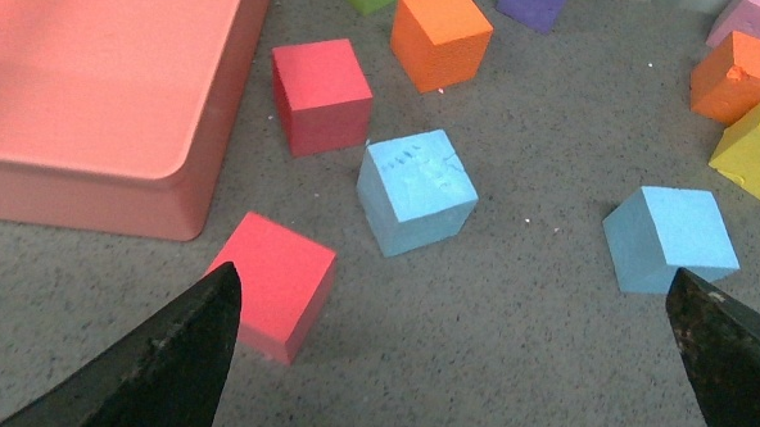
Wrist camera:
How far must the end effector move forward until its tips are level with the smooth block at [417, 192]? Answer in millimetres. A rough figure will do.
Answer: 209 millimeters
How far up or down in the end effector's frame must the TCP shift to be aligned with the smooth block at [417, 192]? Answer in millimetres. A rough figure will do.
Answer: down: 101 millimeters
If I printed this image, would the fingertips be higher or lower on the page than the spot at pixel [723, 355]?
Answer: higher
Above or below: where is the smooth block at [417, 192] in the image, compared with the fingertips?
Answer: above
